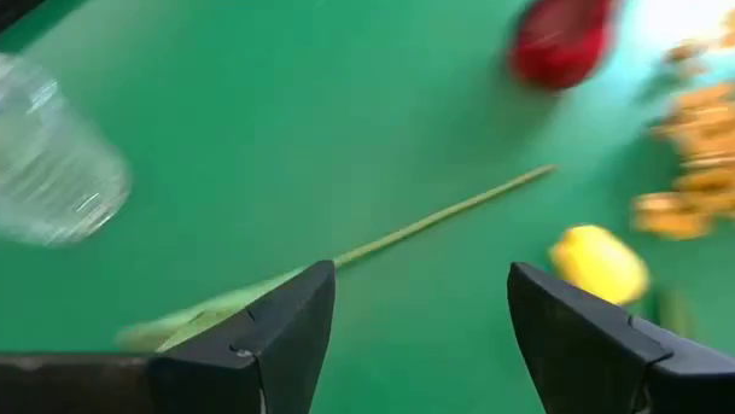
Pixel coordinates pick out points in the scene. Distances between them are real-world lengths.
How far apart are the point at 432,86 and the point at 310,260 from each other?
15.5cm

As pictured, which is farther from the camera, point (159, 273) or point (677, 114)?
point (677, 114)

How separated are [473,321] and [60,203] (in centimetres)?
22.8

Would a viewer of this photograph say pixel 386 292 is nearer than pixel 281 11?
Yes

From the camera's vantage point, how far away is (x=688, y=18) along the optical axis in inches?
13.04

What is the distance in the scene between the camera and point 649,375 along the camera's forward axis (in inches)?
1.95

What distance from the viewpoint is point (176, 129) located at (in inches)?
10.27

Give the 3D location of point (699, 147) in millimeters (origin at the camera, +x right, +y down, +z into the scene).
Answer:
(221, -39, 254)

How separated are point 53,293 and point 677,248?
385mm

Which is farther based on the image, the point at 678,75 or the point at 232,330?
the point at 678,75

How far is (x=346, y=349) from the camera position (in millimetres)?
219

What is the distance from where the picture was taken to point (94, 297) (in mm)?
220

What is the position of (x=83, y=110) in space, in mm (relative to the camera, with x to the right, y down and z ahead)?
(-188, -64, 261)

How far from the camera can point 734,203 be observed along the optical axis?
9.37 inches

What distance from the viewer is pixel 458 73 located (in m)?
0.293

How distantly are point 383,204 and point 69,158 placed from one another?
17.0cm

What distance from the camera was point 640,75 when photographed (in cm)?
30.5
